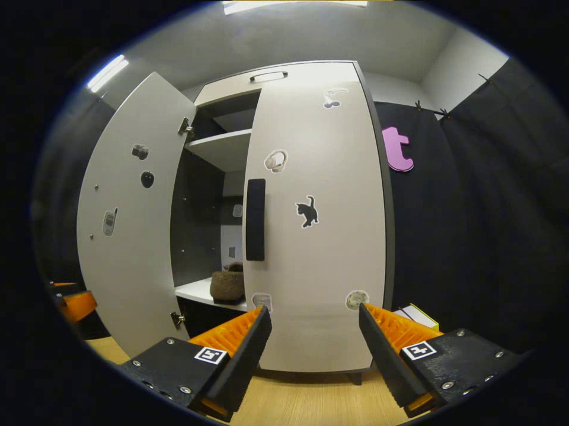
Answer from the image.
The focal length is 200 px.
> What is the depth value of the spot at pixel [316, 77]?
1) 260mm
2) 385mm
2) 385mm
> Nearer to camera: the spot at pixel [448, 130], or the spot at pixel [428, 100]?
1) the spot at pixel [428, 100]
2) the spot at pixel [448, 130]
2) the spot at pixel [448, 130]
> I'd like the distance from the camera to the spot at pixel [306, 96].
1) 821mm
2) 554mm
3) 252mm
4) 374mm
4) 374mm
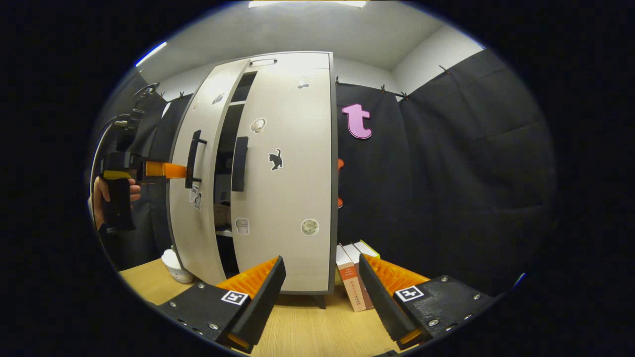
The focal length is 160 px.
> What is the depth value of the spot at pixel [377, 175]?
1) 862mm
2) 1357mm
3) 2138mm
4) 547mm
1) 862mm
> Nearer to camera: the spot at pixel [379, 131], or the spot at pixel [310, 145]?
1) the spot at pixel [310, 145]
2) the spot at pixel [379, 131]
1) the spot at pixel [310, 145]
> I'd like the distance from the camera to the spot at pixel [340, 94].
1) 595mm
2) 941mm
2) 941mm
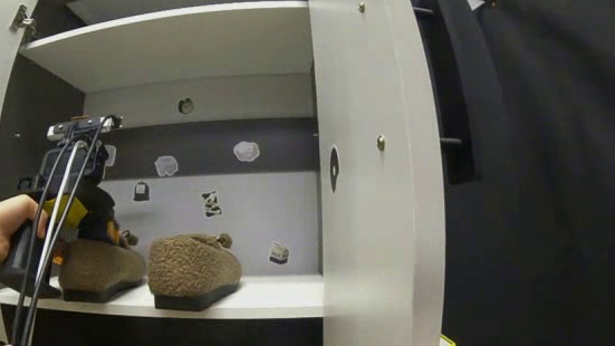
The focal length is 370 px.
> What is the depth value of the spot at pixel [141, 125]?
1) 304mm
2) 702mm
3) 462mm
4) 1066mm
2) 702mm
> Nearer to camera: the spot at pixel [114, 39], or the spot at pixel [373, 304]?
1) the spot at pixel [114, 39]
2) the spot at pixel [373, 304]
2) the spot at pixel [373, 304]
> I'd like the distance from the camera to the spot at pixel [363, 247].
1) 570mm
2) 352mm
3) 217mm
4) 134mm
3) 217mm
